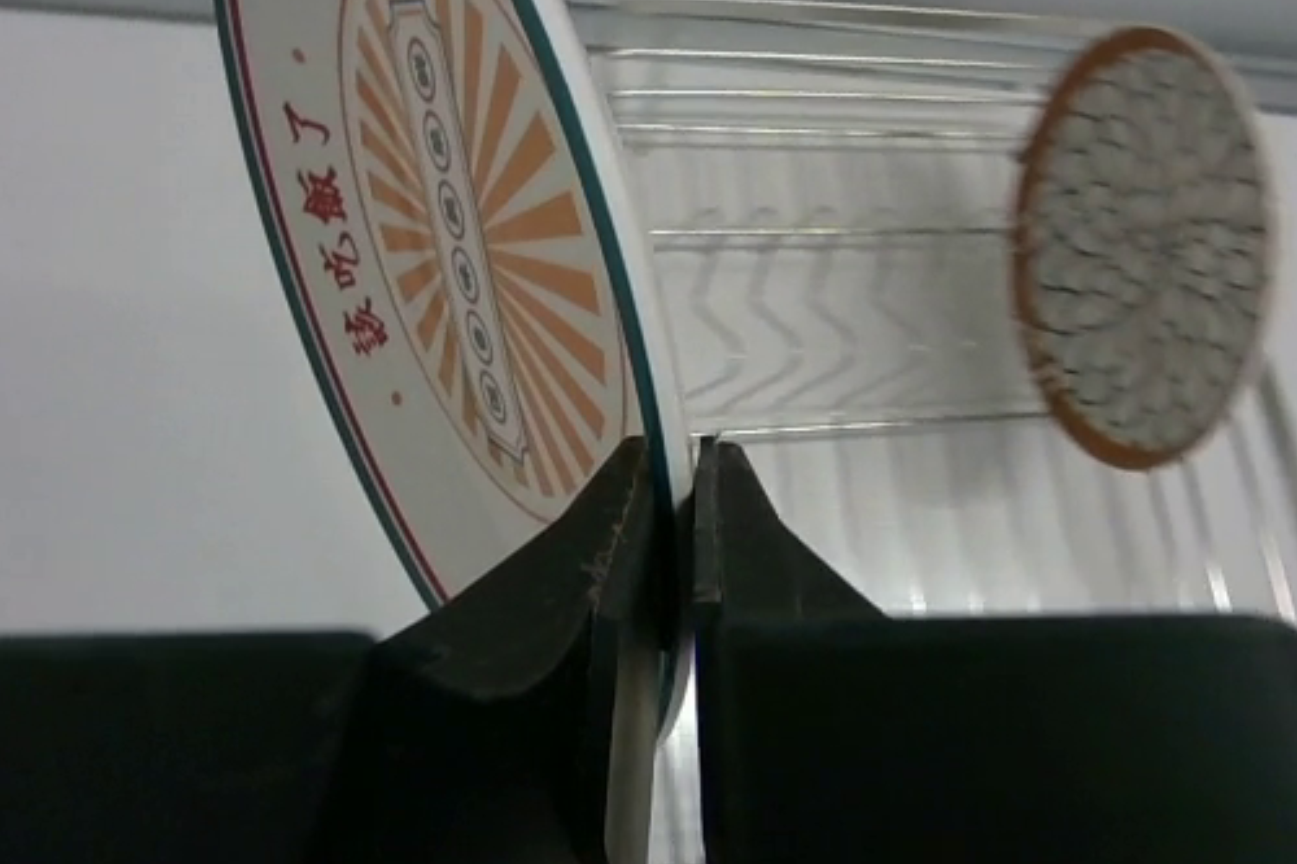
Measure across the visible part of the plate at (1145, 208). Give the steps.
Actual size: about 19.4 cm
Edges: (1143, 27), (1143, 468)
Size in the image = 468 - 27 = 441 px
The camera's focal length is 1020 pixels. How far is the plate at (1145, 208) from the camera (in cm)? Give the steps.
Depth = focal length * actual size / size in the image = 1020 * 19.4 / 441 = 44.9 cm
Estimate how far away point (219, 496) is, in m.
0.452
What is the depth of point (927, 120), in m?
0.613
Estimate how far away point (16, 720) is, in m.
0.032
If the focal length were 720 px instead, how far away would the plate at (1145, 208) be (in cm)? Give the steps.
Depth = focal length * actual size / size in the image = 720 * 19.4 / 441 = 31.7 cm
